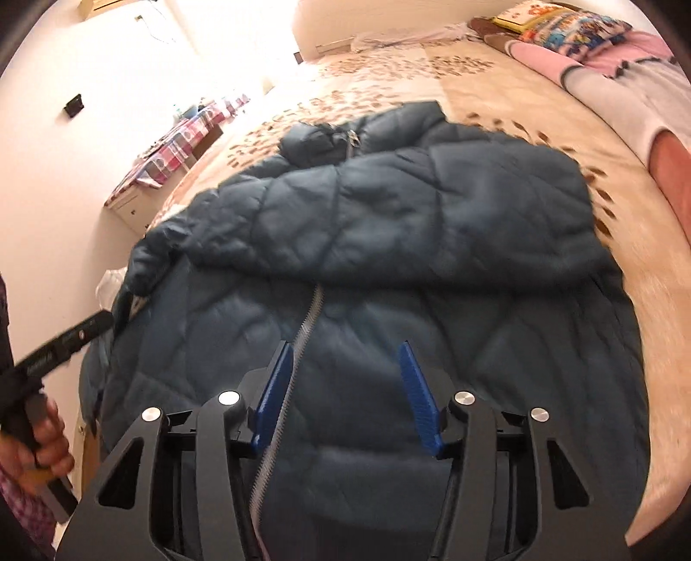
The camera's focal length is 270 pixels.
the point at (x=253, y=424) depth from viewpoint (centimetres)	7.0
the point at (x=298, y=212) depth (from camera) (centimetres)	25.4
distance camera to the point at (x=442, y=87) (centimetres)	43.1
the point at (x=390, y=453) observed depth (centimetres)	12.6
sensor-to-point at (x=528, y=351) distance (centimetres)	13.5
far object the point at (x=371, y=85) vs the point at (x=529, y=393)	point at (x=371, y=85)
